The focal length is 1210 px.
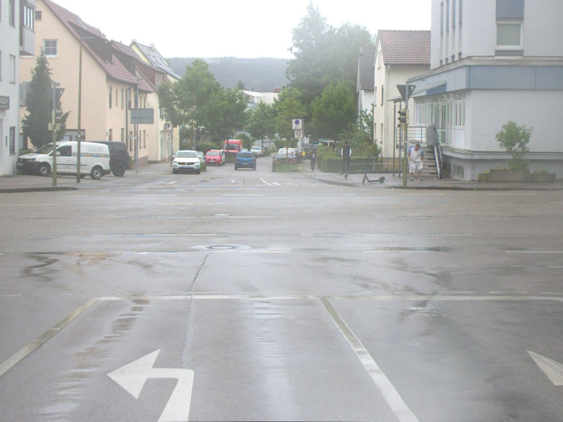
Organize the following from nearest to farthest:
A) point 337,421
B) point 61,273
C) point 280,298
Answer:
point 337,421 < point 280,298 < point 61,273

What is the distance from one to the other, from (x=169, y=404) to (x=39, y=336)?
4040mm

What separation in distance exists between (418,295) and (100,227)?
592 inches

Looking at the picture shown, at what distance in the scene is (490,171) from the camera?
47.1 meters

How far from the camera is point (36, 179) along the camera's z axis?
4888cm

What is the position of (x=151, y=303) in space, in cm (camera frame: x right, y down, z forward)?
(-165, 117, 1532)

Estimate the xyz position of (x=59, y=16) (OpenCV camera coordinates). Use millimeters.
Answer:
(-14367, -12522, 77754)

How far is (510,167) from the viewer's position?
152 ft

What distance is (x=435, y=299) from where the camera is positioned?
15.6 m

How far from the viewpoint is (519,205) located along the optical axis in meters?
35.4

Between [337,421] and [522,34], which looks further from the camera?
[522,34]

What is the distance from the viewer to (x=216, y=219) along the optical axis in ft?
103

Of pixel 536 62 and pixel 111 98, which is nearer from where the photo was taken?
pixel 536 62

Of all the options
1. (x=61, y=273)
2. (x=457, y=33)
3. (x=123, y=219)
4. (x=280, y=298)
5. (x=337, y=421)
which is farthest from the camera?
(x=457, y=33)

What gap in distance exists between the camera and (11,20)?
54.6 m

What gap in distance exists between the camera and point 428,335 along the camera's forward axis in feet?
38.8

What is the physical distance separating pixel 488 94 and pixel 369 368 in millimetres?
41162

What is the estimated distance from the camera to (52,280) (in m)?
18.6

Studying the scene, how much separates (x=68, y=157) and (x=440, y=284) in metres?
43.6

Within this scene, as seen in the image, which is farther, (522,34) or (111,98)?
(111,98)

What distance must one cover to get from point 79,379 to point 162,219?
22290 mm

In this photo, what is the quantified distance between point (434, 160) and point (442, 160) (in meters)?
5.32

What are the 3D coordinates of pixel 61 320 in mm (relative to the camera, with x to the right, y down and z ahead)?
(-2403, 1191, 13143)
